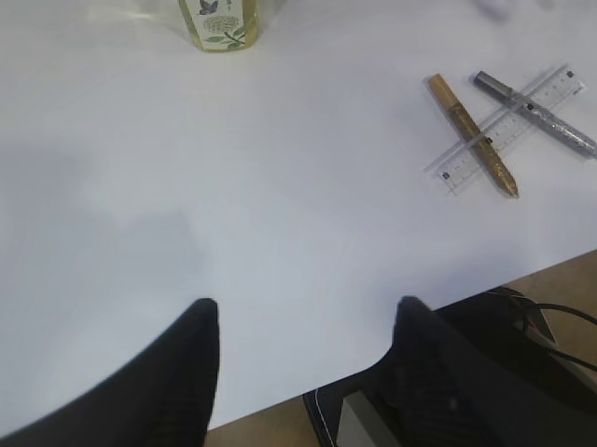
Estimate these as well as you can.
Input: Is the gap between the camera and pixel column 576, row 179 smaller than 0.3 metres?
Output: no
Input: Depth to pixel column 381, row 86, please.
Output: 0.417 metres
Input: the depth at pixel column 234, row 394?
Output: 0.369 metres
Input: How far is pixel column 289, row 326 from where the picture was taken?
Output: 0.379 metres
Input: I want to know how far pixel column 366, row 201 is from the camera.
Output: 0.399 metres
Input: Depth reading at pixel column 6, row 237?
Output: 0.382 metres
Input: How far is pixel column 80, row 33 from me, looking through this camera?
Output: 0.414 metres
